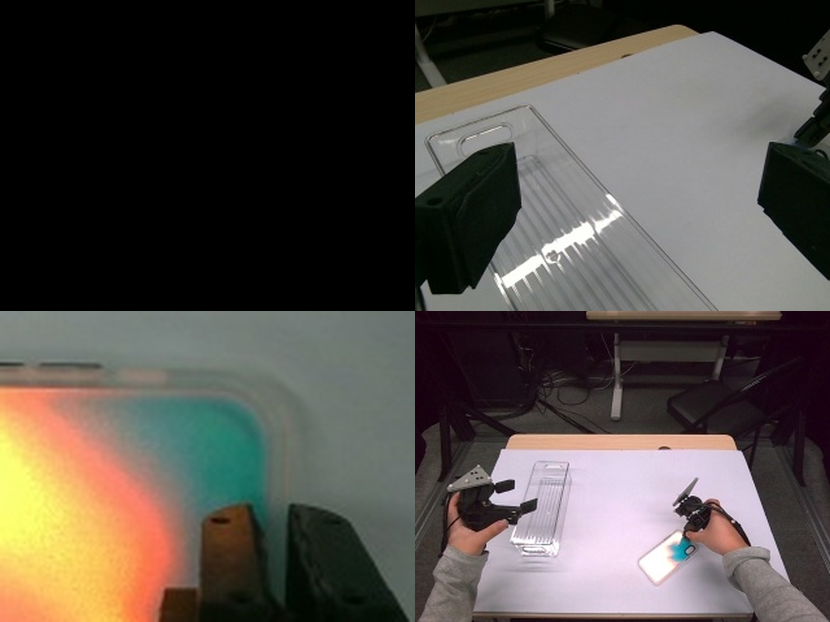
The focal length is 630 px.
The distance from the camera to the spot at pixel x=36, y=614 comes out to 4.6 inches.
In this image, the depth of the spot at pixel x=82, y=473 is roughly 4.7 inches.
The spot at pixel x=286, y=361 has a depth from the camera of 4.4 inches.
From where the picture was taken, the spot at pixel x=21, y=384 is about 4.6 inches away.
